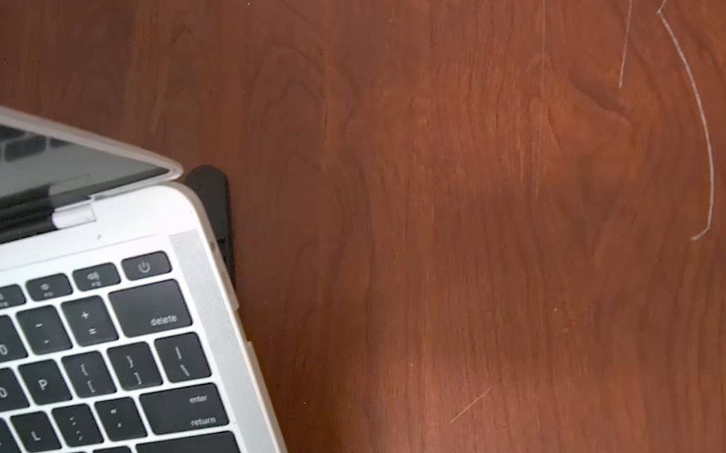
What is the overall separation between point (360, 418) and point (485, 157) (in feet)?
0.47

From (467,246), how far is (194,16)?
247mm

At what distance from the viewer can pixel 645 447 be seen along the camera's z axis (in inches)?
7.63

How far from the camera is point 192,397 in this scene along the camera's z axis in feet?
0.56

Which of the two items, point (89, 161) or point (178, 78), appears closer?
point (89, 161)

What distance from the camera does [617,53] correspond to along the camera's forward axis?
245 mm

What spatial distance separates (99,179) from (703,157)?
0.846 feet

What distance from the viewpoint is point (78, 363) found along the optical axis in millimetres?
176

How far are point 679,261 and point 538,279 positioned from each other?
0.211ft

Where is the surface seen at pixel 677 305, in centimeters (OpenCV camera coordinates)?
(14.6, 3.4, 20.5)

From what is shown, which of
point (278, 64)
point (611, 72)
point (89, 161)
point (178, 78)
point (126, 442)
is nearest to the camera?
point (89, 161)

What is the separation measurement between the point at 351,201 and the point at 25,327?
6.10 inches

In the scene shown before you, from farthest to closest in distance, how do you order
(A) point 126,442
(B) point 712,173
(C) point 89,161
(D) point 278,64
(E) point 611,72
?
(D) point 278,64
(E) point 611,72
(B) point 712,173
(A) point 126,442
(C) point 89,161

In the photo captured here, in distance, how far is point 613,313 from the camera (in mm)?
212

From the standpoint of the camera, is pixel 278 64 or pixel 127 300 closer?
pixel 127 300

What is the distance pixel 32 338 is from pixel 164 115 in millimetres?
185

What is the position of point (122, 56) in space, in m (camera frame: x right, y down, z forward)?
(-0.170, -0.112, 0.354)

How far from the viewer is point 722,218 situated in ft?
0.69

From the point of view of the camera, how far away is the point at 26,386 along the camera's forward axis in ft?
0.60

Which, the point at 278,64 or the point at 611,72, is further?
the point at 278,64

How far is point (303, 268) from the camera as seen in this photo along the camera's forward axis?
26.6cm

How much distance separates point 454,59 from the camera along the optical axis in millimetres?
273

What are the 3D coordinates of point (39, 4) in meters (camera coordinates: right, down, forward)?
(-0.253, -0.162, 0.397)
